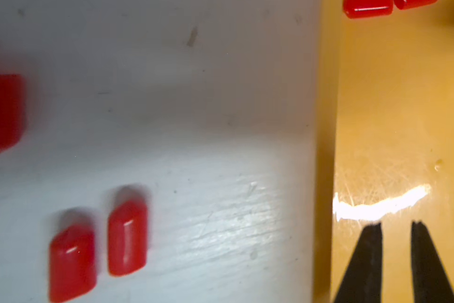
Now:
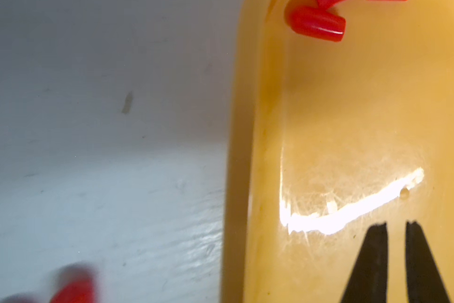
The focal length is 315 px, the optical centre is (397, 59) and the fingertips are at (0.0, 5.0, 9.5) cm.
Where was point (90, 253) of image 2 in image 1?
[145, 176]
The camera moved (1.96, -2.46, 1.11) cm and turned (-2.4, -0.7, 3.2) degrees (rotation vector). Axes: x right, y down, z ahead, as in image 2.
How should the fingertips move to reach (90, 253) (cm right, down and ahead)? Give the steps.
Same point in image 1: (145, 176)
Lens distortion: small
Corrected for the turn = (145, 176) rotated by (2.4, 0.7, -3.2) degrees = (161, 174)
Shift in y = 174 - 253 = -79 px
Pixels from centre = 174 - 59 = 115 px
Depth = (focal length * move down - pixels from centre * move ahead) / shift = (315 * (-2.46) - 115 * 1.11) / (-79) = (-774.9 - 127.65) / (-79) = -902.55 / (-79) = 11.4 cm
Right of the camera ~ -11.2 cm
Down from the camera ~ 6.6 cm
Offset = (right, down, depth) - fingertips = (-11.2, 6.6, 11.4) - (0.0, 5.0, 9.5) = (-11.2, 1.6, 1.9) cm
If I closed now, would that point be between the fingertips? no
